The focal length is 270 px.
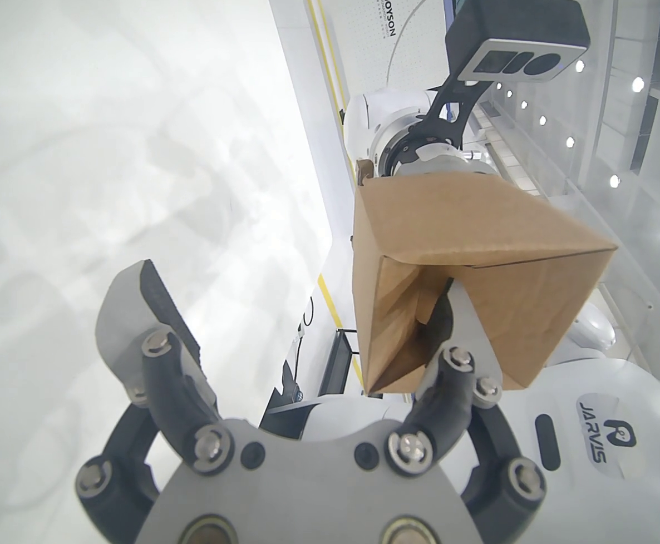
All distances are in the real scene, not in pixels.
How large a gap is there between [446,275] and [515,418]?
1.306 feet

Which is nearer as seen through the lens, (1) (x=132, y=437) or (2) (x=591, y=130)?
(1) (x=132, y=437)

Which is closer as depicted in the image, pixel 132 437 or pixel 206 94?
pixel 132 437

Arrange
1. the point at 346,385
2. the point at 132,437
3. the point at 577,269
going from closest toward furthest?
the point at 132,437 → the point at 577,269 → the point at 346,385

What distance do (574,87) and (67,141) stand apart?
20.849ft

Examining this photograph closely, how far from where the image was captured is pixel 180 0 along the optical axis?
278 millimetres

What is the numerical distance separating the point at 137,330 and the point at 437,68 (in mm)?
2993

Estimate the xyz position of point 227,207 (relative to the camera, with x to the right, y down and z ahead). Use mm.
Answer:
(-144, -91, 366)

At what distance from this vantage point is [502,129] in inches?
223.28

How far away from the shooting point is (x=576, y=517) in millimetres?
268

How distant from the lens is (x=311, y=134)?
2.13 m

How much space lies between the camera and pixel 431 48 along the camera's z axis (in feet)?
7.13

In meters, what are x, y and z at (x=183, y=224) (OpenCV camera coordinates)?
(-0.169, -0.055, 0.294)

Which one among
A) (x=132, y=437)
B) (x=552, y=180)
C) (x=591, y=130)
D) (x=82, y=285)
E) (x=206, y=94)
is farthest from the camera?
(x=552, y=180)

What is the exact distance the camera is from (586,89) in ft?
12.65

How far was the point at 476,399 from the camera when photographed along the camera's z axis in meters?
0.08

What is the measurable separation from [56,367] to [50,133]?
0.18 metres

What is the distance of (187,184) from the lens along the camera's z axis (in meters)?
0.30

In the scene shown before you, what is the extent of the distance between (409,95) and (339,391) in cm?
222.6

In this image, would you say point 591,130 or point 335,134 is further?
point 591,130

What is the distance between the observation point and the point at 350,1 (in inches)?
82.75

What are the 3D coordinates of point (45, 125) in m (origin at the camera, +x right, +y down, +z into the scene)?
(-0.213, -0.110, 0.170)

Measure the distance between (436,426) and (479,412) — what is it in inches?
0.94
